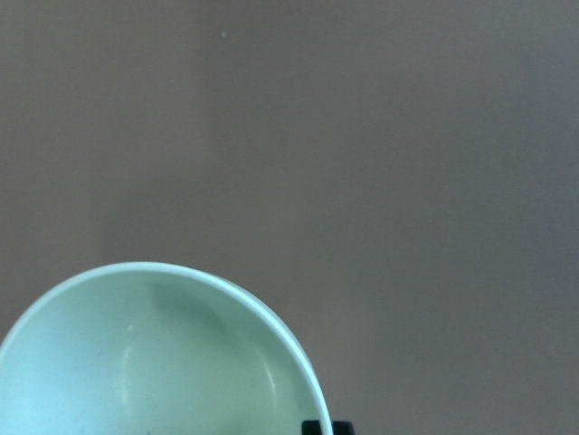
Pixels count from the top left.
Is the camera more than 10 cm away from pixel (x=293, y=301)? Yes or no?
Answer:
yes
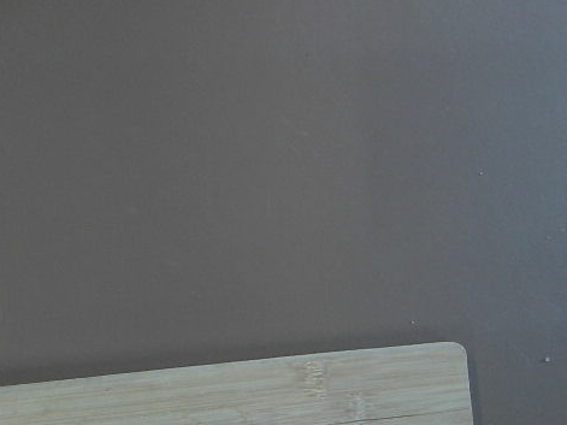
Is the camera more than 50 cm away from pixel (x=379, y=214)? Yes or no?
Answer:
no
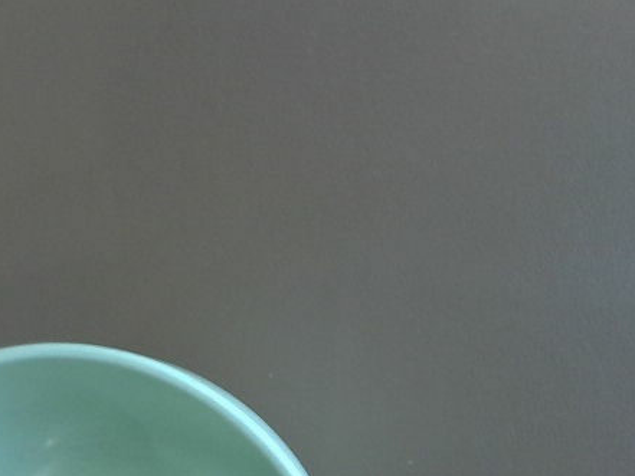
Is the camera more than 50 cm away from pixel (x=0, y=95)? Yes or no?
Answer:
no
